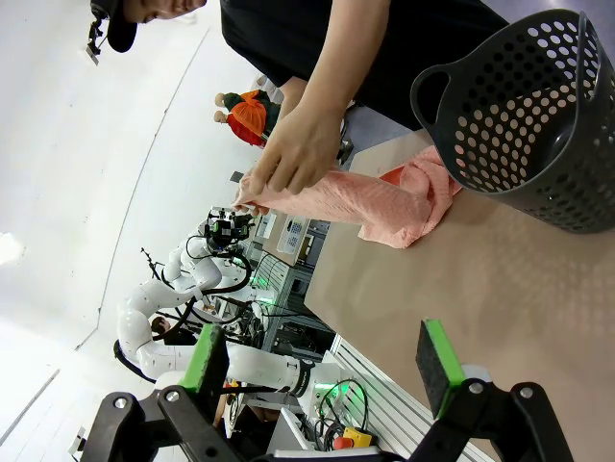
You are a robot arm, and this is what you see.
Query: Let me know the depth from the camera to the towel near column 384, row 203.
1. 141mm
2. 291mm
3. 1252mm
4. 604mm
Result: 4.
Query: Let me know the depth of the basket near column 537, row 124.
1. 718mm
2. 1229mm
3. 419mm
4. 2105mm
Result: 3.
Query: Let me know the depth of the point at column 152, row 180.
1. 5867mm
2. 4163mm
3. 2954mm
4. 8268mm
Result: 2.
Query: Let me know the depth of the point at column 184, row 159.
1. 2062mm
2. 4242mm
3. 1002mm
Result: 2.
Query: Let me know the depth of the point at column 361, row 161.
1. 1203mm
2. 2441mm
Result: 1.
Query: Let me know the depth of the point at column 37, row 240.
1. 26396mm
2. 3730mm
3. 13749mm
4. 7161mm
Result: 2.
